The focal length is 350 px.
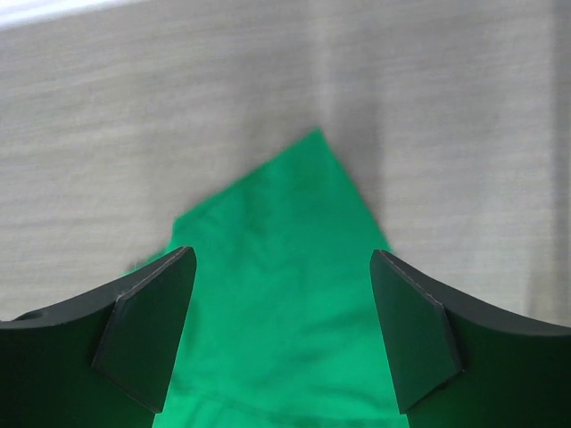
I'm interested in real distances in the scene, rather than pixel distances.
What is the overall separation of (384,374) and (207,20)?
0.231 m

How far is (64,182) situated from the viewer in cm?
23.6

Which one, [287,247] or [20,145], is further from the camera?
[20,145]

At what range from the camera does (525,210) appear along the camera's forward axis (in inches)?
7.03

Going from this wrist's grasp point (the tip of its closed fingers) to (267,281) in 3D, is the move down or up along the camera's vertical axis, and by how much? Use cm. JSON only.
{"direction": "down", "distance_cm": 2.4}

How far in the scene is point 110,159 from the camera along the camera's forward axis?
0.225m

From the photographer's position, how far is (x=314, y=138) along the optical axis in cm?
19.6

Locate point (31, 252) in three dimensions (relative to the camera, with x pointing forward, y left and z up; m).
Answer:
(0.251, 0.186, -0.029)

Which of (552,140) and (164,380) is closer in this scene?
(164,380)

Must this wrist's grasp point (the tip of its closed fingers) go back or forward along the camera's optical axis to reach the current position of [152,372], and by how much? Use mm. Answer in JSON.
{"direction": "back", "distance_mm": 44}

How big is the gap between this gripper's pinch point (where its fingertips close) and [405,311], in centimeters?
5.9

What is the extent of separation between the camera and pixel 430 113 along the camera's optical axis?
0.181m

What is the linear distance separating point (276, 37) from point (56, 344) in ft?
0.596

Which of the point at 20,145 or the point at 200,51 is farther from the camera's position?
the point at 20,145

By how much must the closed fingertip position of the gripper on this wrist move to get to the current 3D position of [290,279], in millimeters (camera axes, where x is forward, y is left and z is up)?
(61, -5, -22)

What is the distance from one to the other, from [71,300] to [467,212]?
180mm

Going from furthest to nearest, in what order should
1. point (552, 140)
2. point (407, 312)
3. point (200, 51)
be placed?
point (200, 51) > point (552, 140) > point (407, 312)

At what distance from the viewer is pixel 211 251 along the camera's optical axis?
22.0 cm

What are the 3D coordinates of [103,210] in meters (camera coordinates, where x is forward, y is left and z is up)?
(0.232, 0.122, 0.002)

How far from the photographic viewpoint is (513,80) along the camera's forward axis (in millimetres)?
171

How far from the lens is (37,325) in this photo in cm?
6.1

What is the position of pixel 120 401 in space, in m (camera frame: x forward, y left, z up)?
(0.086, 0.041, -0.047)

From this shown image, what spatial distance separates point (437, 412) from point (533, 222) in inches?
5.41

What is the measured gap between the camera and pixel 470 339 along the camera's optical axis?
0.229ft

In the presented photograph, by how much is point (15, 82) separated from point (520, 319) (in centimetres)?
30.2

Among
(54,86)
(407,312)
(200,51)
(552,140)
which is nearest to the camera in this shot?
(407,312)

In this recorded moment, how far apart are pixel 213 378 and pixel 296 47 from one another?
213 millimetres
